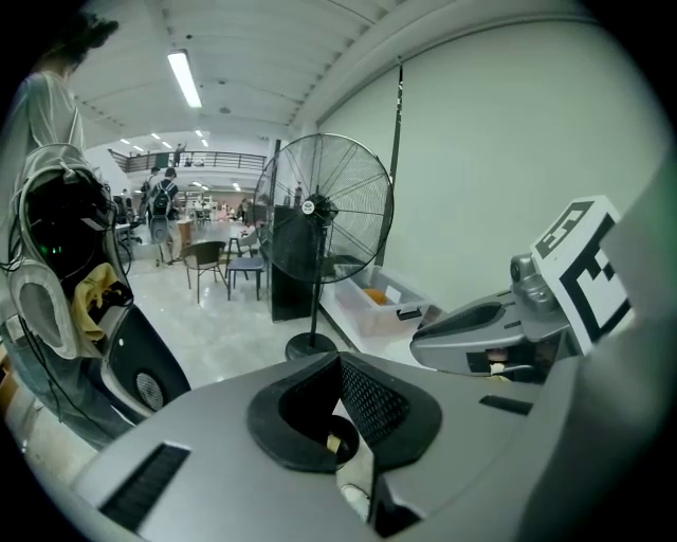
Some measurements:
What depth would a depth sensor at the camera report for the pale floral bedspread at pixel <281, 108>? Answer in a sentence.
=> There isn't a pale floral bedspread in this view.
Give the 3D distance separating the spot at <357, 325> and the spot at <410, 134>. Answer in a sentence.
=> A string stretched from the spot at <357, 325> to the spot at <410, 134> would measure 135.3 centimeters.
Please tell me the depth of the container at pixel <379, 315> as seen from the camera. Answer in a sentence.
=> Measured from the camera, the container at pixel <379, 315> is 74.8 centimeters away.
